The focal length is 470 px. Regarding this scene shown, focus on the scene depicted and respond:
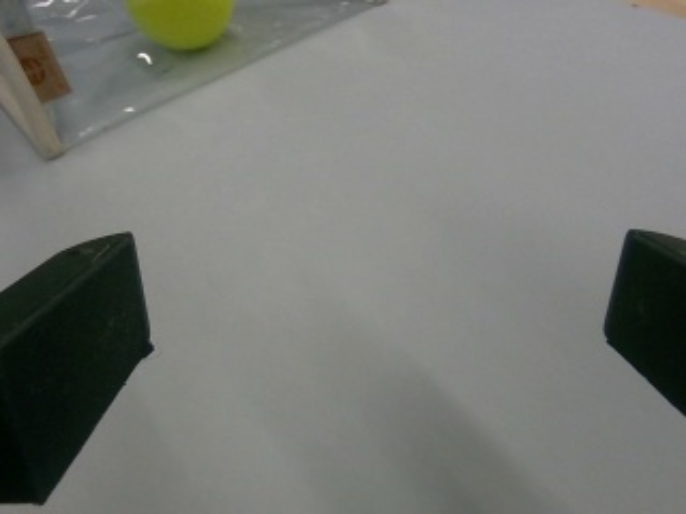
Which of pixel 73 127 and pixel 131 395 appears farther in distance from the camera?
pixel 73 127

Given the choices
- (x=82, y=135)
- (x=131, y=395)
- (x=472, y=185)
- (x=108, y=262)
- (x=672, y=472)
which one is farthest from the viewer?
(x=82, y=135)

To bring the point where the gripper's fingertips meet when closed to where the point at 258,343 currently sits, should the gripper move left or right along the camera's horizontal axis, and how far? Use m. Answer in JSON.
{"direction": "left", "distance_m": 0.040}

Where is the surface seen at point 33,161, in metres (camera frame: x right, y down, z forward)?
(-0.168, -0.052, 0.251)

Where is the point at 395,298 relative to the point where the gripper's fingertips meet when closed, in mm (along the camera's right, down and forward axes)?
(11, 9, 65)

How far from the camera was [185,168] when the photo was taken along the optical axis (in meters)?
0.238

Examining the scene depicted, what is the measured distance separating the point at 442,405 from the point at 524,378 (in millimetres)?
29

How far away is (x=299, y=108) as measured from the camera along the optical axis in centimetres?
26.2

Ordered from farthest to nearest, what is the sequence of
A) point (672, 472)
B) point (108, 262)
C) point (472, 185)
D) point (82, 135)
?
point (82, 135) > point (472, 185) > point (672, 472) > point (108, 262)

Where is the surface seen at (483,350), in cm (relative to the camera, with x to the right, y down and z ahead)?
(4.8, 3.2, 16.0)

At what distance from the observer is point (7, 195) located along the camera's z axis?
23.5 cm

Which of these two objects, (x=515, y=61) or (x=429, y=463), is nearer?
(x=429, y=463)

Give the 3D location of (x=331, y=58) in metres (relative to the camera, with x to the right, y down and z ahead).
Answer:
(-0.007, -0.124, 0.292)

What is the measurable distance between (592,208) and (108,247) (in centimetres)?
18.6

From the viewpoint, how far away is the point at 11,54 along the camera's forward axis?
0.217 meters

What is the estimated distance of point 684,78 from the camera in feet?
0.802

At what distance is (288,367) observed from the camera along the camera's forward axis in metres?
0.164

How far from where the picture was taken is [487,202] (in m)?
0.203

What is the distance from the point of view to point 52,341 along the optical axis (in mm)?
63

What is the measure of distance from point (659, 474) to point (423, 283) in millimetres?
92

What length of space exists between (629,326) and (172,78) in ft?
0.958

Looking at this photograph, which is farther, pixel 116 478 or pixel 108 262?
pixel 116 478

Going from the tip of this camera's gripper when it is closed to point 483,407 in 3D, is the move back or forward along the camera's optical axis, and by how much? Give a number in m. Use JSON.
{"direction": "forward", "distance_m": 0.035}

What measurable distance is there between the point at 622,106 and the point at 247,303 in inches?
8.26

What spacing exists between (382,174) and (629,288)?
14.8 centimetres

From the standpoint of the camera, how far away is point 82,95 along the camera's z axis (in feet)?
0.961

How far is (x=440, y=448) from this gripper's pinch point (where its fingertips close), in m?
0.063
